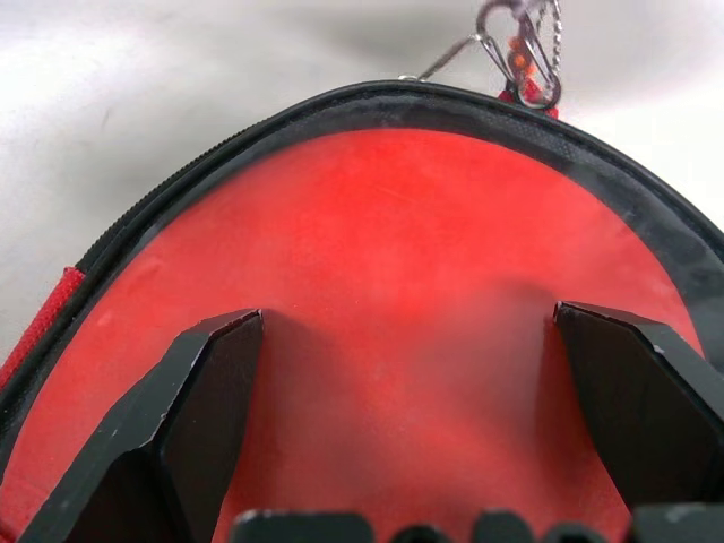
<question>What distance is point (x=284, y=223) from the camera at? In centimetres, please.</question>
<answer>Somewhere near 11.4 cm.</answer>
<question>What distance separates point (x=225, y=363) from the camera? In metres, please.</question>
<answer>Approximately 0.079 m.</answer>
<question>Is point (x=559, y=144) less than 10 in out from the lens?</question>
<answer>yes</answer>
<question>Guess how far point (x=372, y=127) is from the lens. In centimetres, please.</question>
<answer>It's 12.9 cm away.</answer>
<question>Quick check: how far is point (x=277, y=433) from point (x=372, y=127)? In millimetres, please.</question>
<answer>Somewhere around 86 mm.</answer>
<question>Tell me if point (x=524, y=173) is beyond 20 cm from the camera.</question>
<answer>no</answer>
